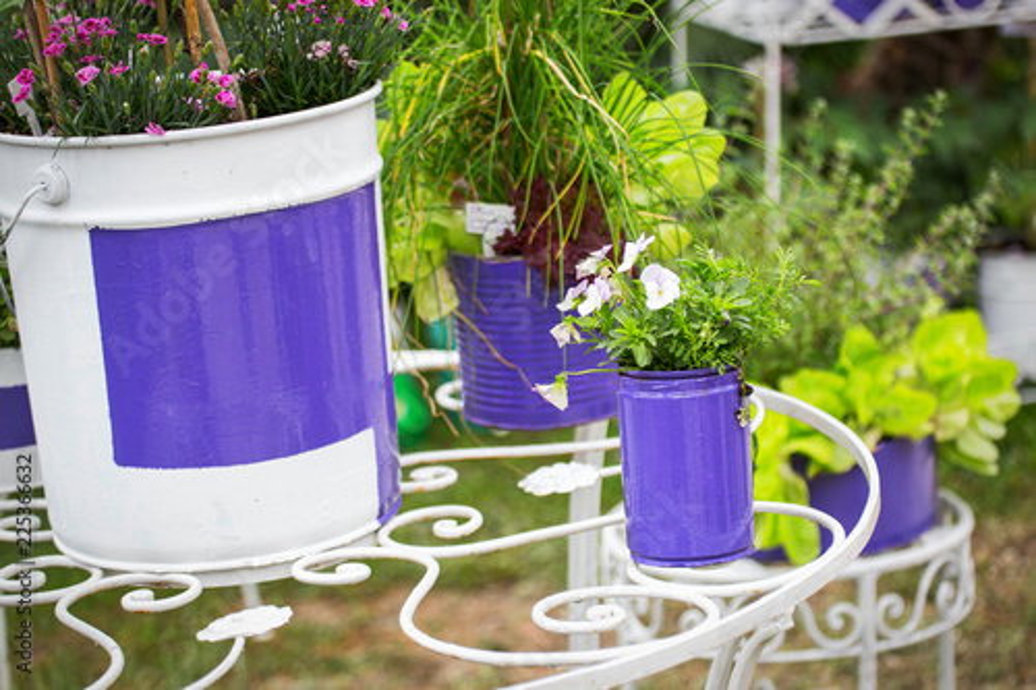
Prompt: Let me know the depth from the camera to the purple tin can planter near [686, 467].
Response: Around 1.02 metres.

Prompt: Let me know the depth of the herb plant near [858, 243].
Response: Around 1.68 metres.

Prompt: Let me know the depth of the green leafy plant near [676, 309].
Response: Around 1.02 metres.

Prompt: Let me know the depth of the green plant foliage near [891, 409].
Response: Around 1.47 metres.

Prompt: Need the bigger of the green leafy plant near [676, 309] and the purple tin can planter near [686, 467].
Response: The green leafy plant.

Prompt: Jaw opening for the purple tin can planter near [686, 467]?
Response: Around 0.07 metres.

